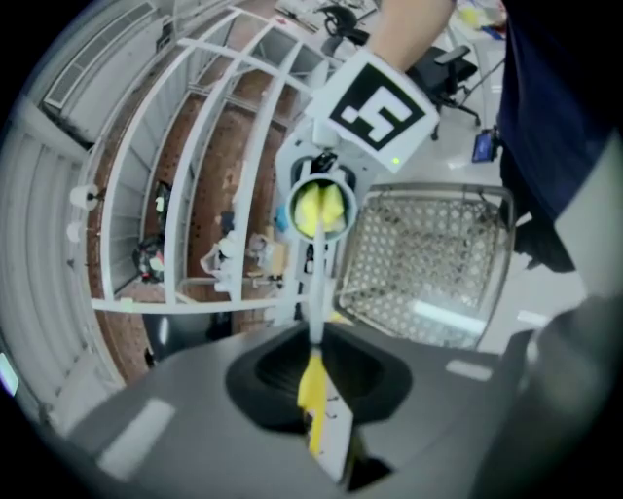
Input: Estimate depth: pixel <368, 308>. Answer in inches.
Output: 22.7 in
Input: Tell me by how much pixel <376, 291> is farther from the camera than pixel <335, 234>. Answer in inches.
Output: 14.9 in
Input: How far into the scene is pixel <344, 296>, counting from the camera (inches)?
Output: 26.8 in
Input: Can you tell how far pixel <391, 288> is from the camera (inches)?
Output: 20.2 in
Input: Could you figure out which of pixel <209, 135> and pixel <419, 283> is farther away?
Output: pixel <209, 135>
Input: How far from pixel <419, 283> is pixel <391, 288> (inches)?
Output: 4.2 in
